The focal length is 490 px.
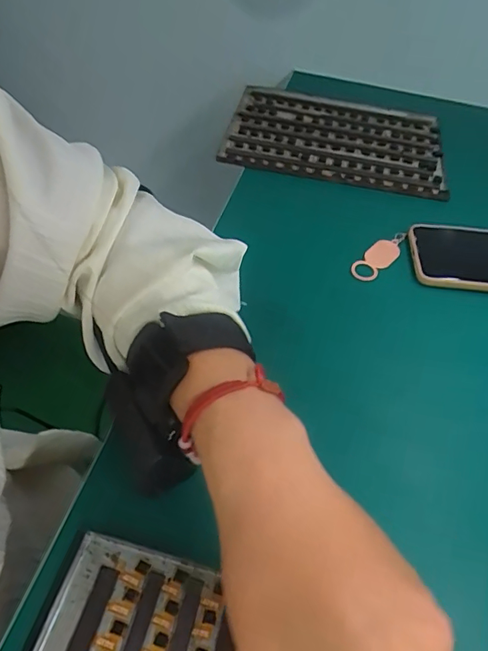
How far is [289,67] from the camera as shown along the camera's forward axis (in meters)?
0.687

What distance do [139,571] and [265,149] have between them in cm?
43.4

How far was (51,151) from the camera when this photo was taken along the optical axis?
25.8 centimetres

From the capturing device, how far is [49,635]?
9.57 inches

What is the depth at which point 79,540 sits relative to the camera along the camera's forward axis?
267mm

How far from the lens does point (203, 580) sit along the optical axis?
26.2cm

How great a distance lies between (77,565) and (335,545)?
0.155 meters

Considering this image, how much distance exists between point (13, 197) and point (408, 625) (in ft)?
0.805

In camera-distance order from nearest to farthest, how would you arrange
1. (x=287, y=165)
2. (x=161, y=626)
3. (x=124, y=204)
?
(x=161, y=626), (x=124, y=204), (x=287, y=165)

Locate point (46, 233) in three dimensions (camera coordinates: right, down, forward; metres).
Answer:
(-0.100, -0.047, 0.247)

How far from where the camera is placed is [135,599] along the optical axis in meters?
0.254

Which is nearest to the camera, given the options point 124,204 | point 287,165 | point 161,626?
point 161,626

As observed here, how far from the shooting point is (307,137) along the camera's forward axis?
557 millimetres

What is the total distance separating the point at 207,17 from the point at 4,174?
45.3 centimetres

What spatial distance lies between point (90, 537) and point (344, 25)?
1.536 ft

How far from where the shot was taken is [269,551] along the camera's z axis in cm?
17.6

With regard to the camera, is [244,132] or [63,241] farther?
[244,132]

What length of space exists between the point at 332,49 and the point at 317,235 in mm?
203

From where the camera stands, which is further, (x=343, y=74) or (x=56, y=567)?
(x=343, y=74)

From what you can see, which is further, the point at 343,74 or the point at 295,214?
the point at 343,74

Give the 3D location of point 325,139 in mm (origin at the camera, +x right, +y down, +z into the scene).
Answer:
(92, -211, 553)

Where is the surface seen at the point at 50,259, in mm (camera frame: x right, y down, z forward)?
(-102, -35, 256)

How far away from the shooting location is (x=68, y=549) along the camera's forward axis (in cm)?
26.7
